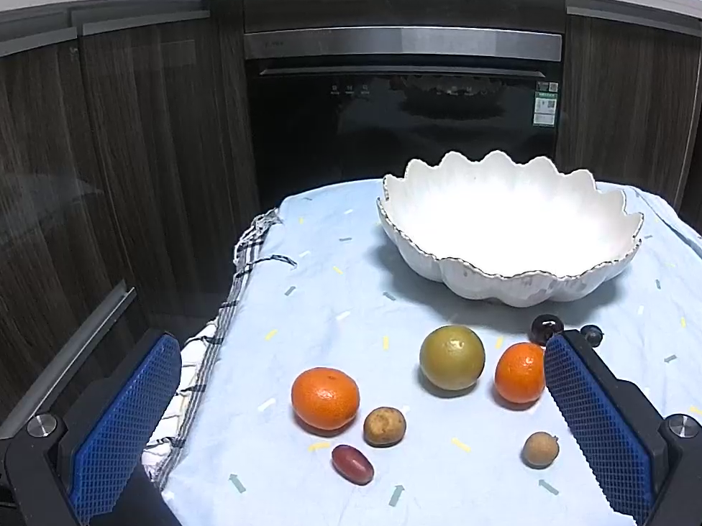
closer one? the green round fruit at (452, 358) / the red date at (352, 464) The red date.
Measure the straight-line distance from the green round fruit at (452, 358) to the red date at (352, 464). 0.098 metres.
Quick one: depth of the white scalloped bowl at (512, 229)? 0.497 metres.
the green round fruit at (452, 358) how wide 0.046 metres.
